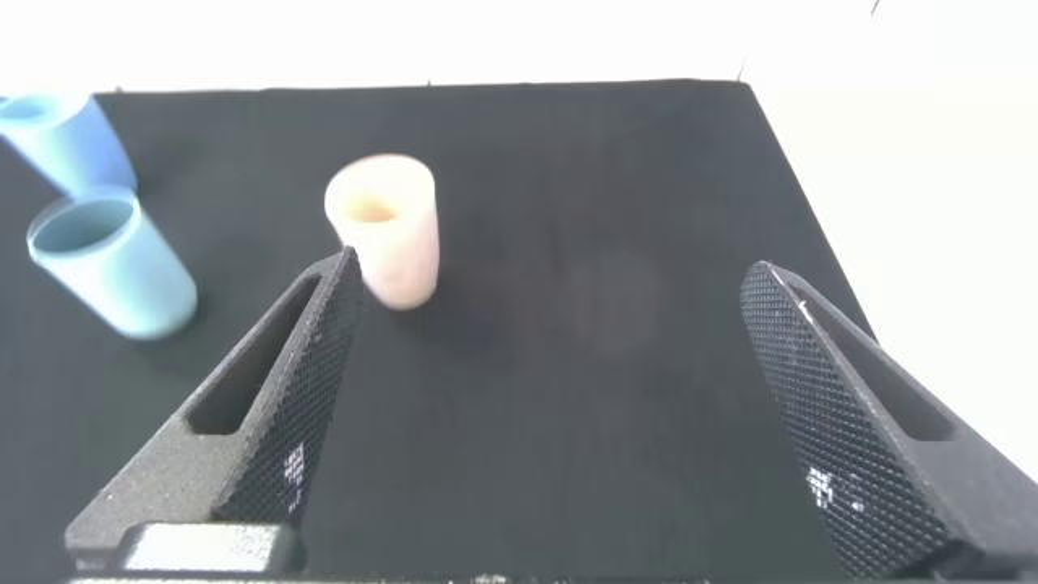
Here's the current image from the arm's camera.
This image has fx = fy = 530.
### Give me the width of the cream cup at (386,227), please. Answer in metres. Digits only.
0.076

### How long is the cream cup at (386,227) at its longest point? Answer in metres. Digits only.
0.115

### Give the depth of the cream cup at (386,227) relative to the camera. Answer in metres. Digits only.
0.365

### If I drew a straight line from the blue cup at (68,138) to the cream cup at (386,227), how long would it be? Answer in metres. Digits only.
0.353

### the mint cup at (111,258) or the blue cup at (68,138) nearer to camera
mint cup

